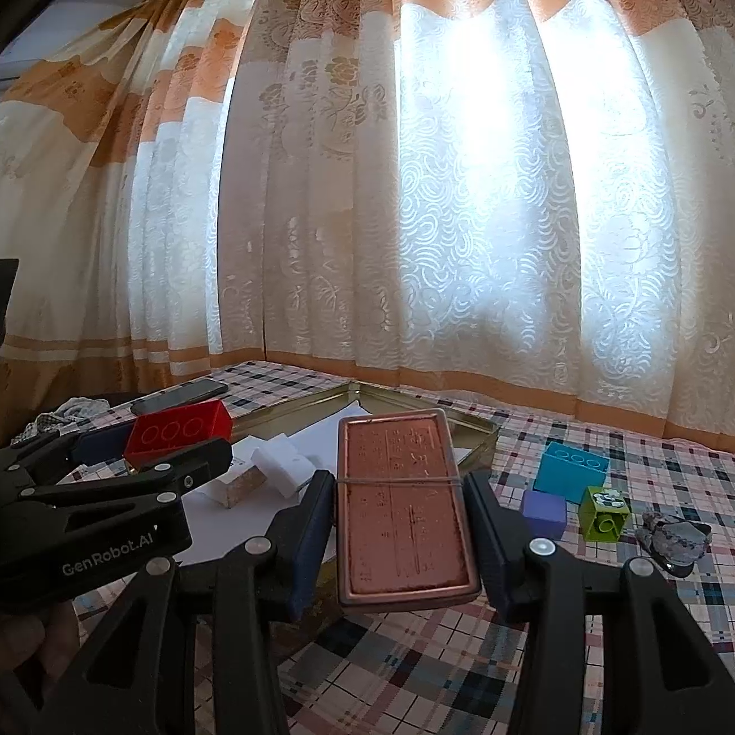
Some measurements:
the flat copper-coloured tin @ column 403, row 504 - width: 40 mm
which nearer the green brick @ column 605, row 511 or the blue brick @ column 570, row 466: The green brick
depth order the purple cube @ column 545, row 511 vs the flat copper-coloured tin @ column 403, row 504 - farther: The purple cube
